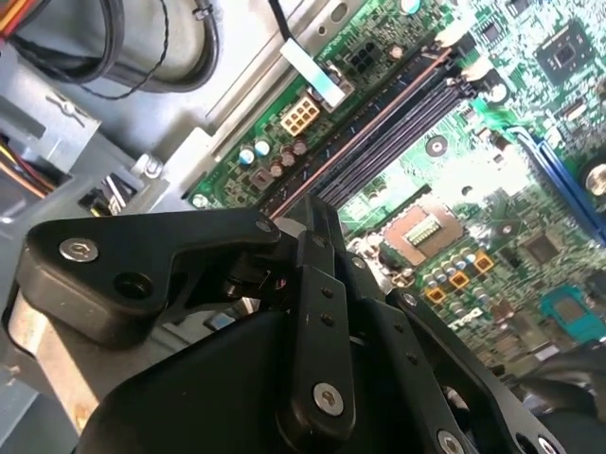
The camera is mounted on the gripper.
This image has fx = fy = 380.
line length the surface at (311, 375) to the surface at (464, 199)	189 millimetres
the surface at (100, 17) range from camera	186 millimetres
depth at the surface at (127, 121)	213 millimetres
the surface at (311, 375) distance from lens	65 millimetres
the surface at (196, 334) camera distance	292 millimetres
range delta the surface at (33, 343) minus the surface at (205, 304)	-32 millimetres
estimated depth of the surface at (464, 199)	223 millimetres
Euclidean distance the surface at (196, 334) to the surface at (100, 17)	218 millimetres
